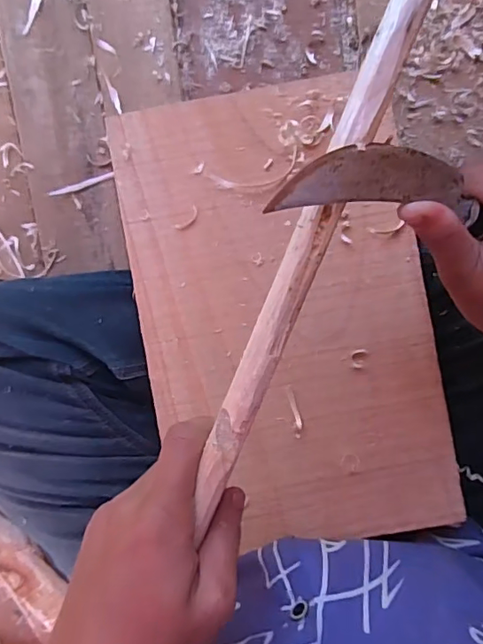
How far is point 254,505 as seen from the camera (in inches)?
14.52

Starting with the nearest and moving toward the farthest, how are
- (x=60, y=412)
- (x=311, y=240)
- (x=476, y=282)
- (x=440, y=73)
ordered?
(x=311, y=240) → (x=476, y=282) → (x=60, y=412) → (x=440, y=73)

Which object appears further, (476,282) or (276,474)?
(276,474)

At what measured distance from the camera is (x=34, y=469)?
0.378 m

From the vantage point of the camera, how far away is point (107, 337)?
0.382 m

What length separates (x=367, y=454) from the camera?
372mm

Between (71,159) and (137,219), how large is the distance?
0.240 metres

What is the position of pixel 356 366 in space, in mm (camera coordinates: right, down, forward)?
(82, 32, 372)

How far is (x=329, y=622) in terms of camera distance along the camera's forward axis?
0.314 metres

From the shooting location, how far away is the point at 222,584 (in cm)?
24.1

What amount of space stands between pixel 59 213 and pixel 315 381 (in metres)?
0.358

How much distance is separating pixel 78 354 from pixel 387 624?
0.261 meters

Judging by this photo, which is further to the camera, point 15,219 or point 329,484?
point 15,219

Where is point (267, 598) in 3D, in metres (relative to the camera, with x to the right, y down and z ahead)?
(0.016, 0.175, 0.329)

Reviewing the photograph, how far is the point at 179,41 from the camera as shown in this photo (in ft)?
1.773

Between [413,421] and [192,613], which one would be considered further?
[413,421]

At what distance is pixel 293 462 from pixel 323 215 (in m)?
0.206

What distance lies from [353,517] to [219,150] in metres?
0.284

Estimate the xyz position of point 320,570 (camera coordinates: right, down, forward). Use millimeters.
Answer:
(50, 158, 328)

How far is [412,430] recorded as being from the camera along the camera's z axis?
14.60 inches

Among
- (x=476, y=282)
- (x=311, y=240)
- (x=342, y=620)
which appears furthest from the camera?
(x=342, y=620)

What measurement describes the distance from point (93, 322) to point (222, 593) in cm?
21.7

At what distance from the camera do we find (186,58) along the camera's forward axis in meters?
0.543
